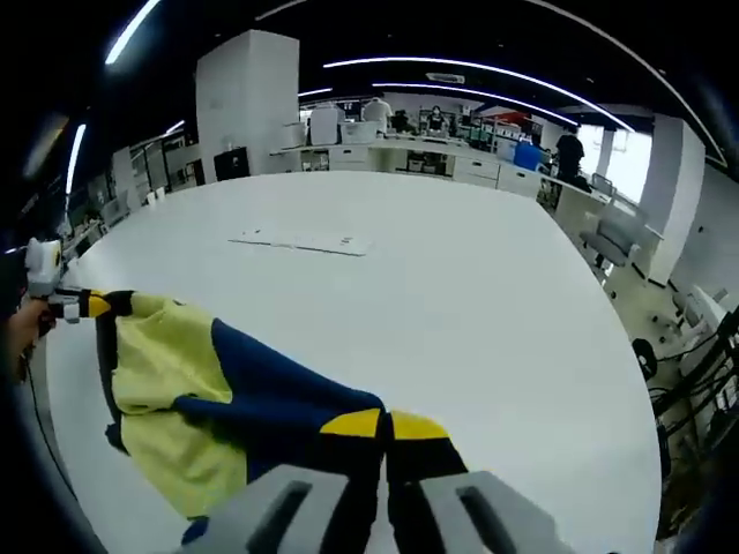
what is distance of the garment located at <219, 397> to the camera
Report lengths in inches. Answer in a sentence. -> The camera sees the garment located at <219, 397> at a depth of 6.1 inches.
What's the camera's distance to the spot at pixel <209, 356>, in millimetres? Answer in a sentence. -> The z-distance from the camera to the spot at pixel <209, 356> is 167 millimetres.
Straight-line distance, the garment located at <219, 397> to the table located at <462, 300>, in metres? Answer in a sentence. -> The table located at <462, 300> lies at a distance from the garment located at <219, 397> of about 0.281 metres.
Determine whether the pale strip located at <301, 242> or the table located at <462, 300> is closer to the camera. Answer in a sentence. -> Looking at the pale strip located at <301, 242> and the table located at <462, 300>, the camera sits closer to the table.
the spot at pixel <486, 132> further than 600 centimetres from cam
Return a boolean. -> False
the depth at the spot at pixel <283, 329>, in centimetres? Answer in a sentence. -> The camera sees the spot at pixel <283, 329> at a depth of 24.8 centimetres.
